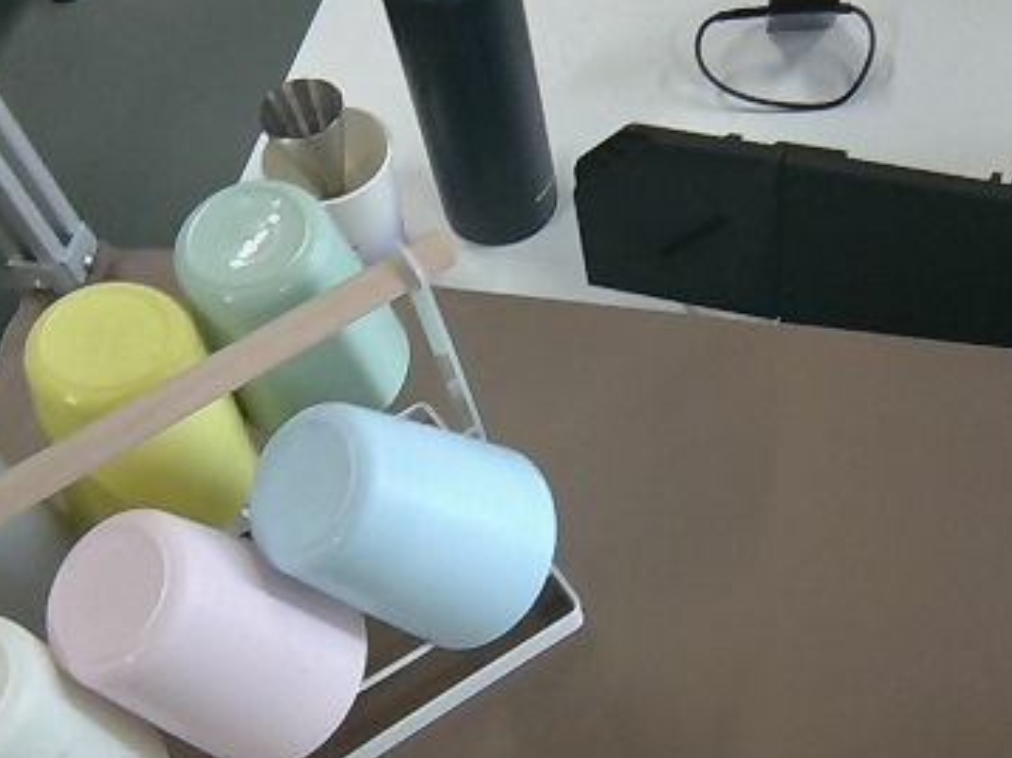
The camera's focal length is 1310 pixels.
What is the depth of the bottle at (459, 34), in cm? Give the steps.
True span ≈ 6.6 cm
Endpoints: (399, 47), (524, 22)
Span in pixels = √((524 − 399)² + (47 − 22)²) = 127 px
Distance = focal length × true span ÷ span in pixels = 1310 × 6.6 ÷ 127 = 68.1 cm
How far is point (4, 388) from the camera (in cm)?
66.7
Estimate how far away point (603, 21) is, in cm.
92.9
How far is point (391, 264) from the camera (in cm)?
43.1
